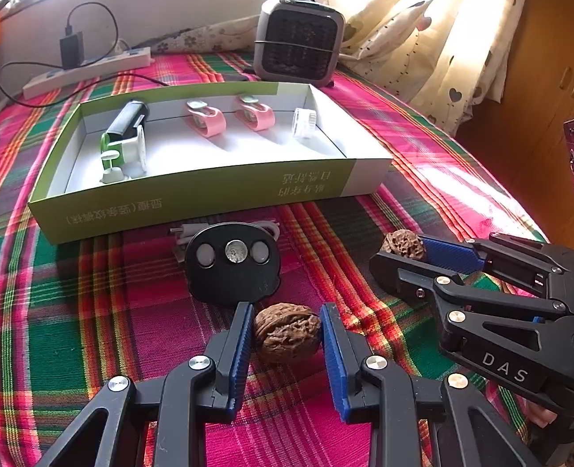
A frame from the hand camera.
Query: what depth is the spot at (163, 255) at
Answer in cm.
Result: 13.9 centimetres
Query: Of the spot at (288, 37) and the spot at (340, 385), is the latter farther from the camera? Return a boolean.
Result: false
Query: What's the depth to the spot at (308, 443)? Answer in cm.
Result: 9.0 centimetres
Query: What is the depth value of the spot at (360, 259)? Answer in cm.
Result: 16.4 centimetres
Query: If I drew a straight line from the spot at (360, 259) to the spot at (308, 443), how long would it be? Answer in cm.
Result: 10.9 centimetres
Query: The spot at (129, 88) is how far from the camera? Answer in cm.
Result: 28.5 centimetres
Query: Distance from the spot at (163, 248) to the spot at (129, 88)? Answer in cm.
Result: 28.6 centimetres
